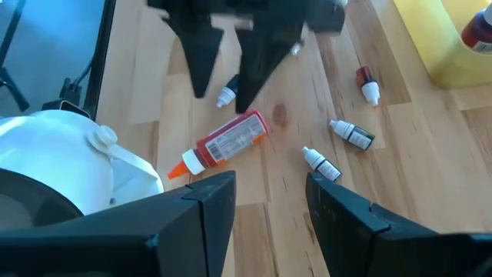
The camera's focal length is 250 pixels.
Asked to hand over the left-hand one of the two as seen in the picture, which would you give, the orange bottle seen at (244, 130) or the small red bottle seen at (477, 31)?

the orange bottle

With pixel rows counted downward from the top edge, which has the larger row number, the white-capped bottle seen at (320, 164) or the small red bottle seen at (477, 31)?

the white-capped bottle

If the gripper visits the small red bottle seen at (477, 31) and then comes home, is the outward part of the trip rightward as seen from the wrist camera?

yes

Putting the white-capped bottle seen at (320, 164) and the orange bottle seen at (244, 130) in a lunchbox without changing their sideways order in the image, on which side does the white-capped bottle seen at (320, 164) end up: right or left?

right

